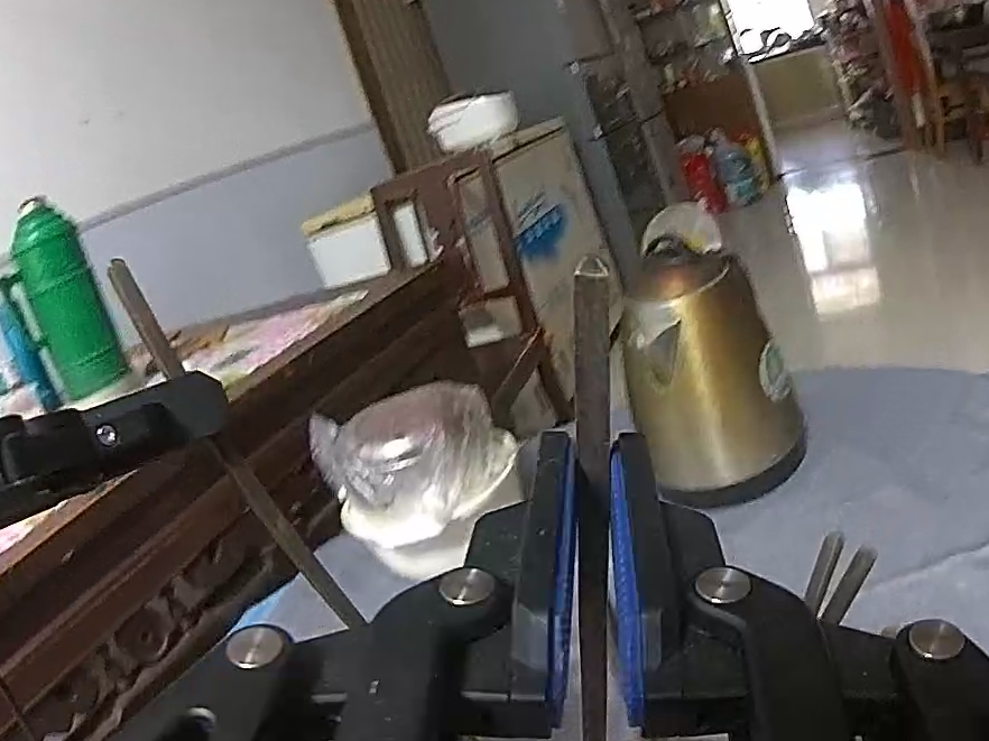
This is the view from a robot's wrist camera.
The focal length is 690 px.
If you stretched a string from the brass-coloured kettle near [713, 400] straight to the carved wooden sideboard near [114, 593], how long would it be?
0.589 meters or so.

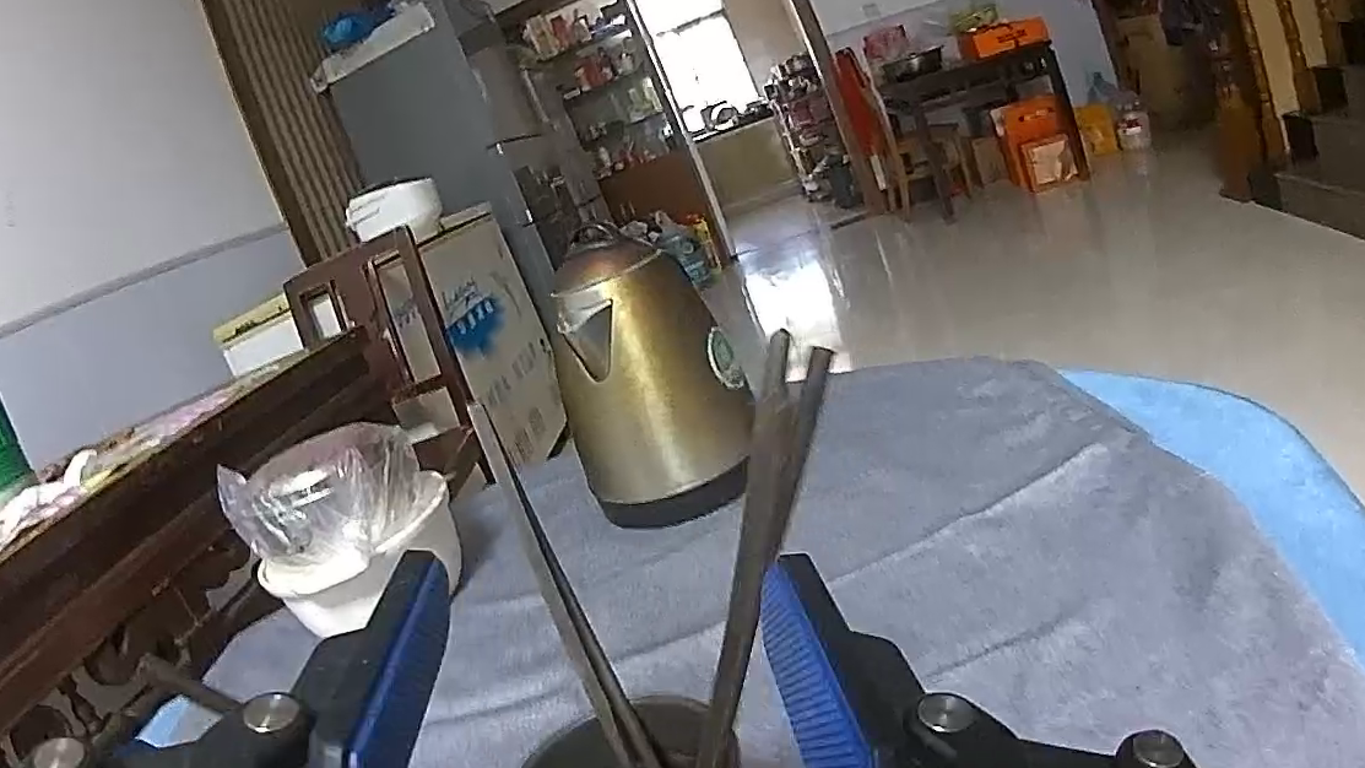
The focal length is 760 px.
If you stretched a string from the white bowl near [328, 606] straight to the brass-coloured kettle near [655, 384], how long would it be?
0.304 meters or so.

